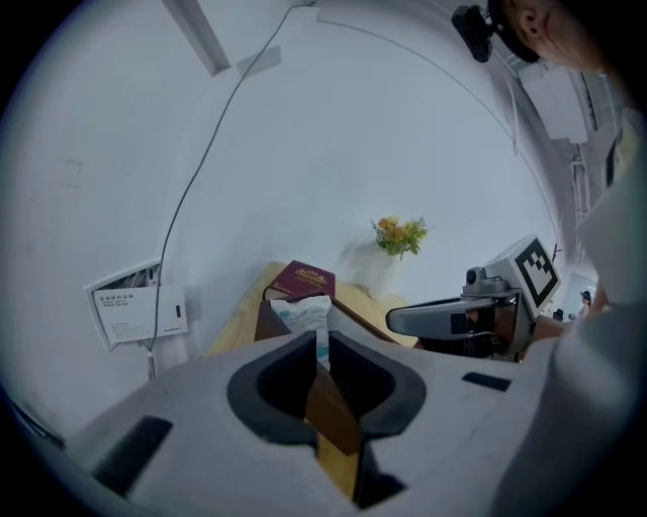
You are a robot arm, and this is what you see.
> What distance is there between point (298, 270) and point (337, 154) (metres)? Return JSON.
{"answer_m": 0.447}
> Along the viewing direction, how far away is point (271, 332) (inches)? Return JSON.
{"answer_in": 6.7}
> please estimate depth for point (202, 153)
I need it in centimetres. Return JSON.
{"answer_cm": 41.8}
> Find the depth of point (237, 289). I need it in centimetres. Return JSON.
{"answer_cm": 57.8}
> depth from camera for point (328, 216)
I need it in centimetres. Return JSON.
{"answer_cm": 55.5}
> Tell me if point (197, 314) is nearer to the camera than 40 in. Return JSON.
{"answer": true}
